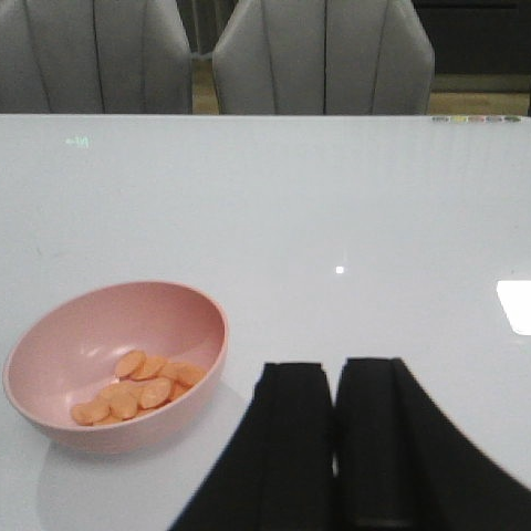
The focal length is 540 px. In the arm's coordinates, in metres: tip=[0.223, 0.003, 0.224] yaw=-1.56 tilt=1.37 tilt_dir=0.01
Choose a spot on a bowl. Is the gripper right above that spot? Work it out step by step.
Bowl: pixel (62, 362)
Spot straight below the gripper: (334, 402)
Offset right in the picture ~ -0.188 m
Offset up in the picture ~ 0.196 m
Picture right, in the arm's axes = (cos(yaw), sin(yaw)) = (cos(-1.56), sin(-1.56)) = (0.011, -1.000)
Picture up, in the arm's axes = (-sin(yaw), cos(yaw)) = (1.000, 0.011)
Move = offset right * picture right + offset up * picture up = -0.188 * (0.011, -1.000) + 0.196 * (1.000, 0.011) = (0.194, 0.190) m
New position = tip + move = (0.223, 0.003) + (0.194, 0.190) = (0.417, 0.193) m
Length of the move = sqrt(0.194**2 + 0.190**2) = 0.272 m
Lined up (within 0.02 m)? 0.272 >= 0.02, so no
